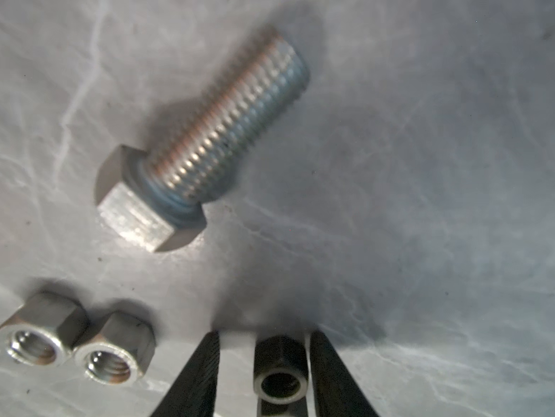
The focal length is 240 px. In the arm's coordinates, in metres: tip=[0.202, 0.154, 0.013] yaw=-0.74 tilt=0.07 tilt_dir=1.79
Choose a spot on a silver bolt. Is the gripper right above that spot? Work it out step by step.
Silver bolt: at (154, 188)
Spot straight below the gripper: (261, 344)
Gap right in the image ≈ -0.021 m
Gap up in the image ≈ 0.067 m
Image right, in the arm's axes = (cos(yaw), sin(yaw)) = (cos(-0.74), sin(-0.74)) = (0.738, -0.674)
Image up, in the arm's axes = (-sin(yaw), cos(yaw)) = (0.674, 0.738)
Move = gap right × image right + gap up × image up = -0.021 × (0.738, -0.674) + 0.067 × (0.674, 0.738) = (0.030, 0.064) m
New position = tip + move = (0.202, 0.154) + (0.030, 0.064) = (0.232, 0.218) m
Length of the move = √(0.030² + 0.064²) = 0.071 m
Lined up (within 0.02 m)? 0.071 ≥ 0.02, so no
